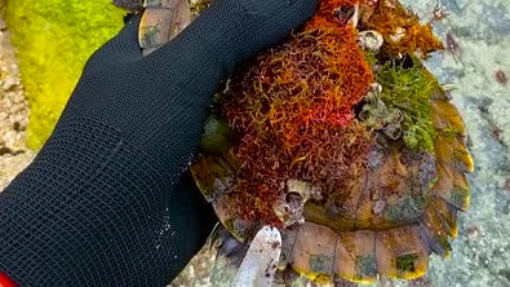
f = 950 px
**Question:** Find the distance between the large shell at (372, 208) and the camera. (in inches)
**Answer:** around 18.7 inches

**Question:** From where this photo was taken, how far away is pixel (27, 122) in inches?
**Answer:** around 25.5 inches

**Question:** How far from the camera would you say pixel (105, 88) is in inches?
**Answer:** around 17.3 inches

